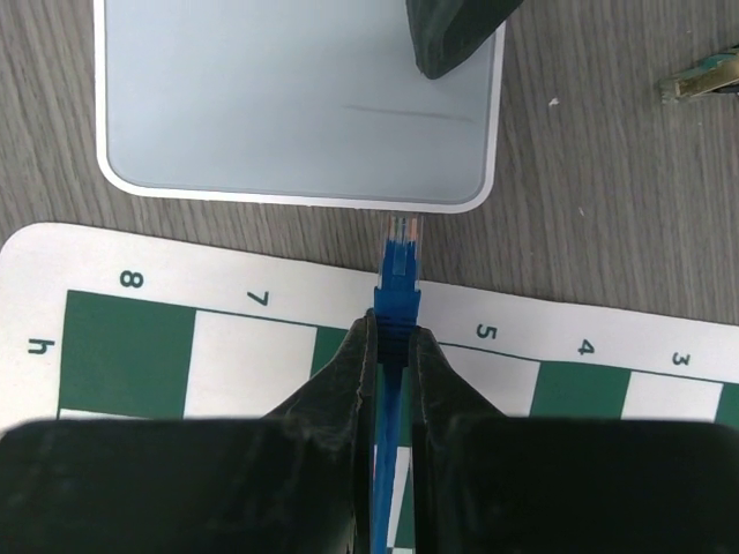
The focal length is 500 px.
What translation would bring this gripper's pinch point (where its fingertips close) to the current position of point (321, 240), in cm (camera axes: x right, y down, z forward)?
(-2.3, -2.9, 0.8)

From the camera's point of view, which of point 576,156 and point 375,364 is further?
point 576,156

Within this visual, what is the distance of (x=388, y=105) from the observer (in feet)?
0.501

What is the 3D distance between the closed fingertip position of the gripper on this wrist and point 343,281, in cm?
2.4

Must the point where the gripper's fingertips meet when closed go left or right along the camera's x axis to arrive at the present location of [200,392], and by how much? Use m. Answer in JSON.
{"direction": "left", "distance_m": 0.061}

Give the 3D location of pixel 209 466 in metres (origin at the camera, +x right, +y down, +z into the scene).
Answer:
(-0.010, 0.012, 0.033)

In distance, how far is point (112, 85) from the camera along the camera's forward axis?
0.484ft

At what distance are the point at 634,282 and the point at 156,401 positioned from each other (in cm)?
16.2

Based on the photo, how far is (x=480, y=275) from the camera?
162 mm

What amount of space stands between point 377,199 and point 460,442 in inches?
5.04

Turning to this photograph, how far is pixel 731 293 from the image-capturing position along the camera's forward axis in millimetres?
168

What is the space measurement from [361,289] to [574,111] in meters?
0.089

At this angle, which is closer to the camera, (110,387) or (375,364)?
(375,364)

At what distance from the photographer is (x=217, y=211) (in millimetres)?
154

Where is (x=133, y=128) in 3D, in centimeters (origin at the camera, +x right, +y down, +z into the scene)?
(-6.8, -4.3, 14.9)

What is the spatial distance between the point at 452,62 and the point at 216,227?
0.273 feet

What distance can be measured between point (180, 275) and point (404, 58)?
95mm

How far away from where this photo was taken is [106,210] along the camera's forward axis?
153 millimetres

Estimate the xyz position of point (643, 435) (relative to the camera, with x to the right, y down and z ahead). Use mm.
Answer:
(19, 11, 32)

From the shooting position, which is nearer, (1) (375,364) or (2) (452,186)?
(1) (375,364)

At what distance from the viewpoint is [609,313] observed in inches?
6.51

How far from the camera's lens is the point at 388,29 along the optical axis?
0.149 metres

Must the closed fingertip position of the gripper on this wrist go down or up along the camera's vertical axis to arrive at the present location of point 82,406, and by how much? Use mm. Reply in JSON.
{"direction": "down", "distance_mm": 23}

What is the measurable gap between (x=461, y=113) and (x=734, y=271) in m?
0.113

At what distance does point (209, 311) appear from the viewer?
0.516 ft
